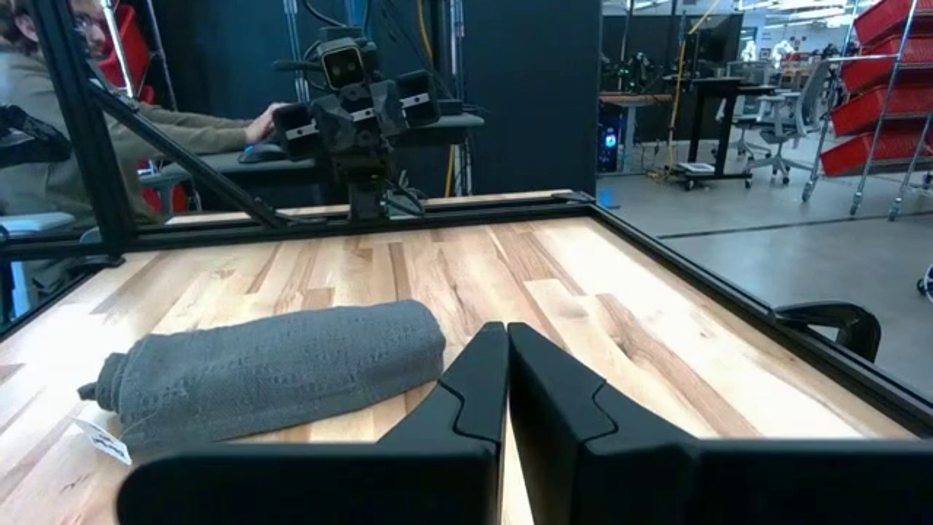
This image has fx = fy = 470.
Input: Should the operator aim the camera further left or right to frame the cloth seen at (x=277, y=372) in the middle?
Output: left
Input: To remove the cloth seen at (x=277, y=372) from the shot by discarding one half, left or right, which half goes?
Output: left
